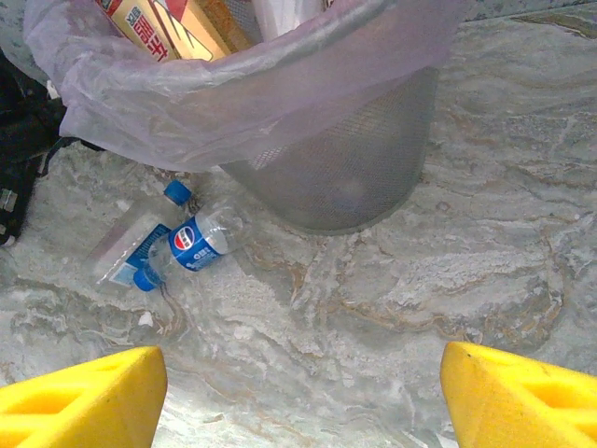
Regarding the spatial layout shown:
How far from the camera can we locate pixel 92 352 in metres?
0.453

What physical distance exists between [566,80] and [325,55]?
1.288 ft

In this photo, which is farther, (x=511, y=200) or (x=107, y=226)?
(x=107, y=226)

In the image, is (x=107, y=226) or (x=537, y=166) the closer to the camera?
(x=537, y=166)

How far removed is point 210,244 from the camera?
404 mm

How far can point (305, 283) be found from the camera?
40.8 centimetres

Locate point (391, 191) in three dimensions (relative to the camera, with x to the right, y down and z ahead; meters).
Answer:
(0.089, -0.032, 0.355)

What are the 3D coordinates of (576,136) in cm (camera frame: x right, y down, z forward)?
(29.5, -9.3, 38.4)

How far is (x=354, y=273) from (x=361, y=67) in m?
0.259

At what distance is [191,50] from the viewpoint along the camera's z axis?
229 millimetres

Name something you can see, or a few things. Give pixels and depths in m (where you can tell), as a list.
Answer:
- blue-labelled bottle (196,243): 0.402 m
- bin (354,168): 0.284 m
- flattened clear bottle (131,249)

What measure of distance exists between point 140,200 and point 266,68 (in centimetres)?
37.9

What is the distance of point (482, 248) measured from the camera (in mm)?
369

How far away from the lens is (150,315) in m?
0.449

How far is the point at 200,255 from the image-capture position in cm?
40.8

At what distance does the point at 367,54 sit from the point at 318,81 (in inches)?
1.01

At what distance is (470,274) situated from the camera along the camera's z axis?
36.3cm

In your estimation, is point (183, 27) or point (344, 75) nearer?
point (344, 75)
